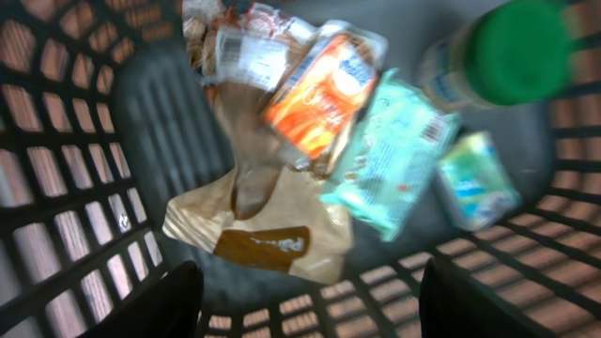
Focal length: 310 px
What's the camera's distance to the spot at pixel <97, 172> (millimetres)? 195 mm.
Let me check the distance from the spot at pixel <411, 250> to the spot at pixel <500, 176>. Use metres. 0.101 m.
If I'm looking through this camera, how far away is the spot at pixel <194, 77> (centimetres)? 24.9 cm.
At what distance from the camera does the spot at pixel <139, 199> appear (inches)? 9.2 in.
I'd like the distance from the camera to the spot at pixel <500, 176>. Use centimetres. 26.5 cm.
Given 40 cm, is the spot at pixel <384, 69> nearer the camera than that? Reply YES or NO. YES.
